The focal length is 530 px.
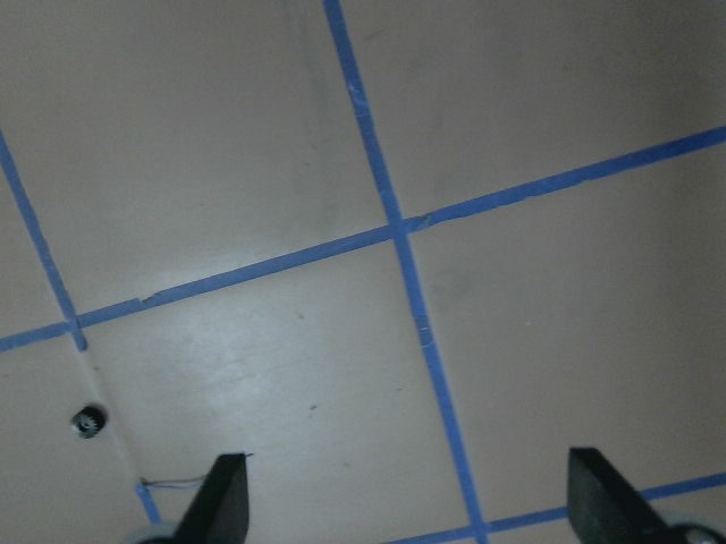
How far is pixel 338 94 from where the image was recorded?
33.5cm

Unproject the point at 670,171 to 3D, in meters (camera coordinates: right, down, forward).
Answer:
(0.193, -0.063, 0.332)

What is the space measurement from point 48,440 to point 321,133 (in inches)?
12.63

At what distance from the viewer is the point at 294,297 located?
36.9 cm

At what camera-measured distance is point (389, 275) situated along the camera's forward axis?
361 mm

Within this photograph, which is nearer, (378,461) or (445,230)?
(445,230)

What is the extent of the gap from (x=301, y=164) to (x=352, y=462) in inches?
8.77

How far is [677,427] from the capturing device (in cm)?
37.3

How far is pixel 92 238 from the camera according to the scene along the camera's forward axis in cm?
37.0

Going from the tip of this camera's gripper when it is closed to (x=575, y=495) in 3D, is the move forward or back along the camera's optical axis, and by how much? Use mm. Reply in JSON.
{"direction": "back", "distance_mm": 20}

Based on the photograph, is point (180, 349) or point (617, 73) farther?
point (180, 349)

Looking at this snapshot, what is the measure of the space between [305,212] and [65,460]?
11.02 inches

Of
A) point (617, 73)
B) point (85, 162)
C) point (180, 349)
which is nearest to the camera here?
point (617, 73)

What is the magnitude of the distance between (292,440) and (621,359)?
24.3 cm

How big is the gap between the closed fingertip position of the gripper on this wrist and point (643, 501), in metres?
0.07

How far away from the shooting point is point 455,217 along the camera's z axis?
0.35 metres

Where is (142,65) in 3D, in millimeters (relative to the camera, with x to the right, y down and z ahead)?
(-144, -133, 339)

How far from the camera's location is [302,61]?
33.2cm

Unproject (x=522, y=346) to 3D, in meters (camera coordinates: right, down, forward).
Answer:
(0.109, 0.051, 0.366)

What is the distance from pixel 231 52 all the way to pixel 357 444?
0.937ft

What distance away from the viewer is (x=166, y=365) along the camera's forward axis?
1.276 ft

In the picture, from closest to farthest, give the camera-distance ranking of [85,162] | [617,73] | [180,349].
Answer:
[617,73] < [85,162] < [180,349]

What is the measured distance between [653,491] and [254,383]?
304mm

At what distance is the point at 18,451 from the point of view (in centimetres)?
41.7

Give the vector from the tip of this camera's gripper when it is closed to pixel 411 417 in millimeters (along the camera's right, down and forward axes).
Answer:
(22, 49, 225)

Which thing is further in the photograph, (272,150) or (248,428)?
(248,428)

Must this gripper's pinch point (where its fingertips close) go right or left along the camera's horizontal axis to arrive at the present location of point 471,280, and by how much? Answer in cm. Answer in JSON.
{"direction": "right", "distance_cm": 6.0}
